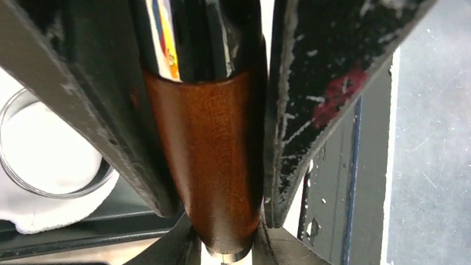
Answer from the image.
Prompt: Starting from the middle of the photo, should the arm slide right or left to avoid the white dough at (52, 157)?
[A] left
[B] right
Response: [B]

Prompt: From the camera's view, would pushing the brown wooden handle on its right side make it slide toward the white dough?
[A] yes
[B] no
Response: [A]

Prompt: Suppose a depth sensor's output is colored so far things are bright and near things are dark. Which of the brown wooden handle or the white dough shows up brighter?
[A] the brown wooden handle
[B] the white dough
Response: [B]

